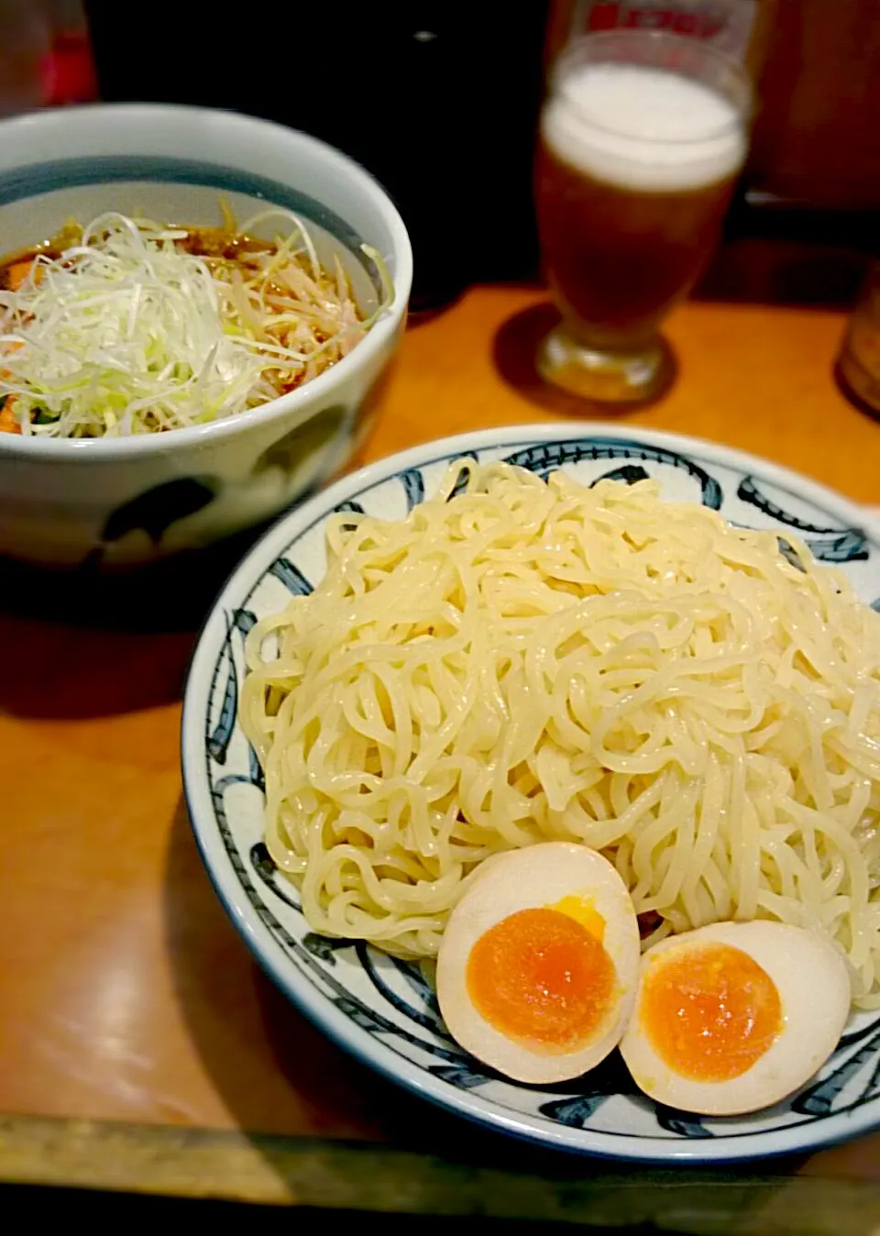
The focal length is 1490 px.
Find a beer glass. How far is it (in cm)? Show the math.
Location: (632, 201)
Edge pixels: (595, 397), (662, 34)
Apparent span = sqrt((662 - 595)^2 + (397 - 34)^2) = 369 px
Real span ≈ 12.1 cm
Distance from the camera = focal length * real span / apparent span = 1490 * 12.1 / 369 = 48.9 cm
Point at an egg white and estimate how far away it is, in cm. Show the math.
Location: (531, 894)
Edge pixels: (506, 1075), (565, 842)
Apparent span = sqrt((565 - 506)^2 + (1075 - 842)^2) = 240 px
Real span ≈ 5.5 cm
Distance from the camera = focal length * real span / apparent span = 1490 * 5.5 / 240 = 34.1 cm
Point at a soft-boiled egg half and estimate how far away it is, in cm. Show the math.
Location: (540, 963)
Edge pixels: (518, 1079), (563, 842)
Apparent span = sqrt((563 - 518)^2 + (1079 - 842)^2) = 241 px
Real span ≈ 5.4 cm
Distance from the camera = focal length * real span / apparent span = 1490 * 5.4 / 241 = 33.4 cm
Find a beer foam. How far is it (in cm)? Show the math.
Location: (643, 128)
Edge pixels: (544, 109), (744, 146)
Apparent span = sqrt((744 - 544)^2 + (146 - 109)^2) = 203 px
Real span ≈ 6.5 cm
Distance from the camera = focal length * real span / apparent span = 1490 * 6.5 / 203 = 47.7 cm
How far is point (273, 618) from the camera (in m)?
0.380
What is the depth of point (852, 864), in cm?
35.7
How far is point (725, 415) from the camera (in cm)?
51.4
